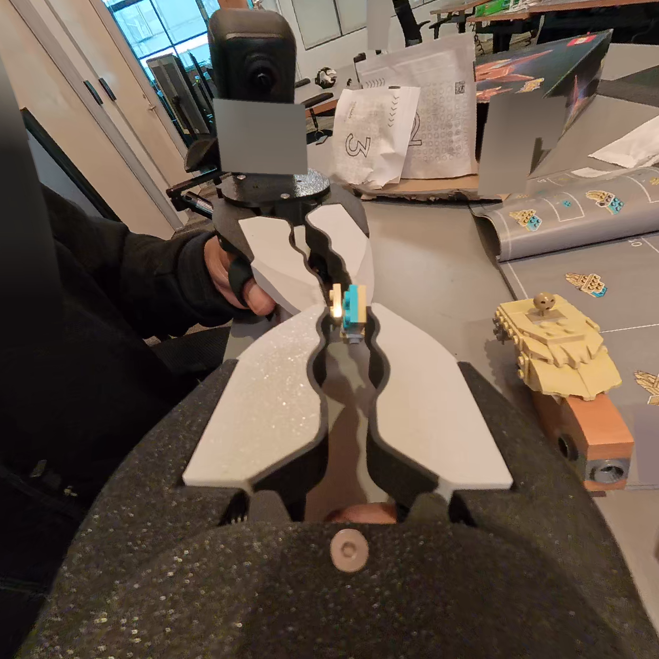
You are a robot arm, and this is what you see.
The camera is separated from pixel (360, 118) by 43.5 centimetres.
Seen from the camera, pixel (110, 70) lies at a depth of 293.1 centimetres.
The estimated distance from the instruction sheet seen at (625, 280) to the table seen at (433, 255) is 15.2 centimetres.
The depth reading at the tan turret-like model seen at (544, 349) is 14.8 centimetres.
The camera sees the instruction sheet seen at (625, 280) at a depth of 21.8 centimetres.
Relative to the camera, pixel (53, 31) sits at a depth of 236.3 centimetres.
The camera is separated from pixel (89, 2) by 292.5 centimetres.
